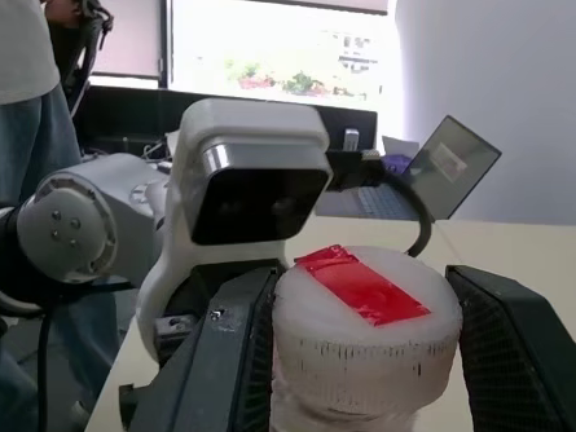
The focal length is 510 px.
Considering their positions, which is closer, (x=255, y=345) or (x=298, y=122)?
(x=255, y=345)

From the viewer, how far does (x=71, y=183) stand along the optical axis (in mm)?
250

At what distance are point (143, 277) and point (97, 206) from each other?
0.040 meters

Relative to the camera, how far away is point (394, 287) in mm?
95

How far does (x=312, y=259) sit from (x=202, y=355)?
0.139 ft

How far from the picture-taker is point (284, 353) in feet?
0.298

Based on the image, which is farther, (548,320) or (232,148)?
(232,148)

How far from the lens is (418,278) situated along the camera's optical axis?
0.321 ft

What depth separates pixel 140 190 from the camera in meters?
0.248

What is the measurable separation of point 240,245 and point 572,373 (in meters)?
0.128

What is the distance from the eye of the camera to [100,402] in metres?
0.366

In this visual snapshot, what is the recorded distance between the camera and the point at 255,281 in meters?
0.093

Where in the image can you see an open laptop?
(432, 171)

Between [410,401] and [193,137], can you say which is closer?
[410,401]

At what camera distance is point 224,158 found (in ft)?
0.473

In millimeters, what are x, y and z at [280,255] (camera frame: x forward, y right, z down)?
(194, -3, 15)

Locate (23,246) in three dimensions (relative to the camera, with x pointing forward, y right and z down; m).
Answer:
(0.264, -0.135, 0.016)
